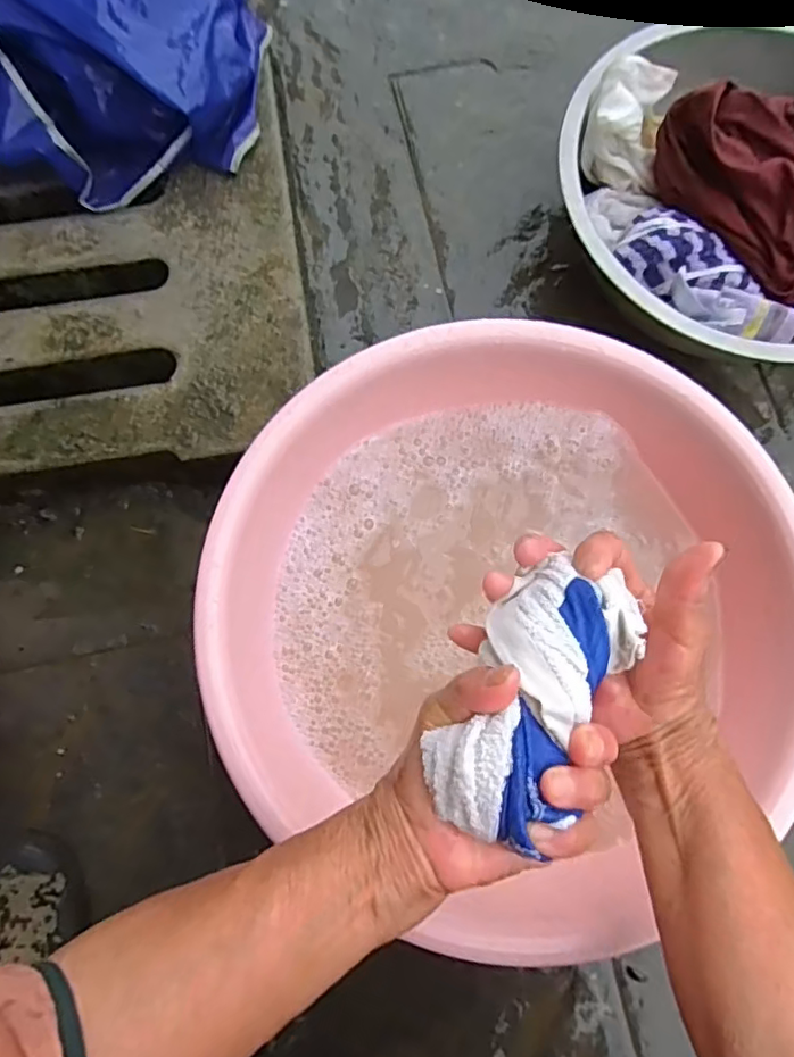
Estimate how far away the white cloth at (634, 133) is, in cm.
61.6
